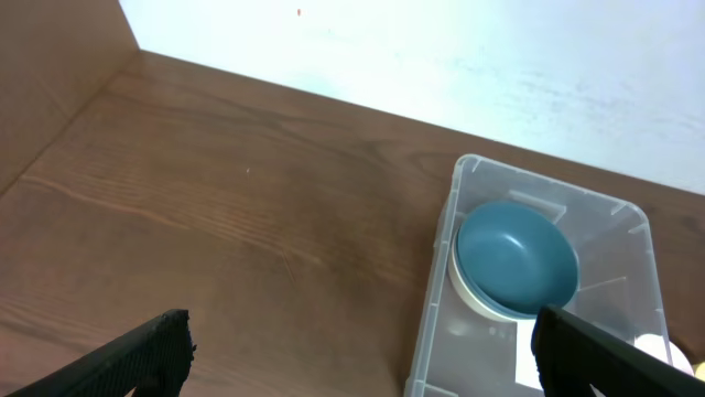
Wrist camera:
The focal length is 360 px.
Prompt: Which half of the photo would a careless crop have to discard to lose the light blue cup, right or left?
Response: right

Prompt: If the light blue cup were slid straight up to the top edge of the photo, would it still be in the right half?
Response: yes

